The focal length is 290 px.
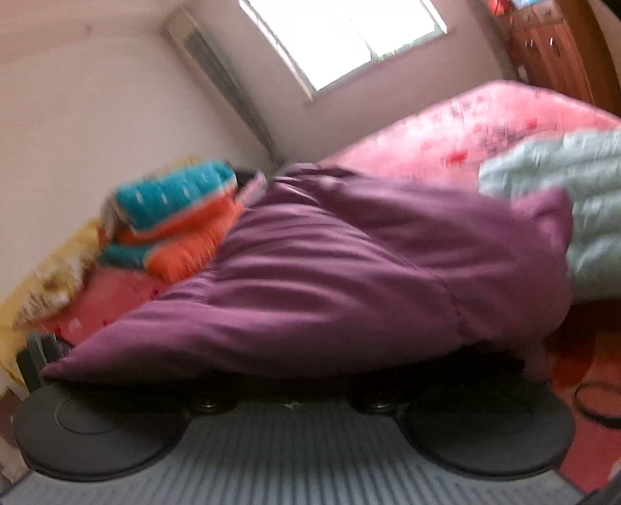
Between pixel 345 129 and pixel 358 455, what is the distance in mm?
2326

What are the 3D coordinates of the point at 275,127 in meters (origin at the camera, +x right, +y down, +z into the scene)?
(-0.321, -1.119, 2.221)

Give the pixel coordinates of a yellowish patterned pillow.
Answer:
[58,283]

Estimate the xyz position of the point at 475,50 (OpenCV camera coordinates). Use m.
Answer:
(1.181, -1.540, 1.426)

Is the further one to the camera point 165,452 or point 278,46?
point 278,46

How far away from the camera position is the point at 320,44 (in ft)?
5.781

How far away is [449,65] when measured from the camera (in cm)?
157.2

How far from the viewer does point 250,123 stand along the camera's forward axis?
86.64 inches

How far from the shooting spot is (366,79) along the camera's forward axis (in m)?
1.825

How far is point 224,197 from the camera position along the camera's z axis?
41.49 inches

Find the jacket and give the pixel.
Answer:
(329, 279)

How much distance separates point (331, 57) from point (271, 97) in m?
0.597

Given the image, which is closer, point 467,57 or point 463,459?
point 463,459

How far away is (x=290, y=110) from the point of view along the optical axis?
2.109 meters

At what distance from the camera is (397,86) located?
70.49 inches

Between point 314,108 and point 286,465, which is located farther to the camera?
point 314,108

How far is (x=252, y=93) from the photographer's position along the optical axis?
6.795 feet

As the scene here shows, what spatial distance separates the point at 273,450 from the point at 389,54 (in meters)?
2.310

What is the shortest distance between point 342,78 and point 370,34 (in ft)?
1.428
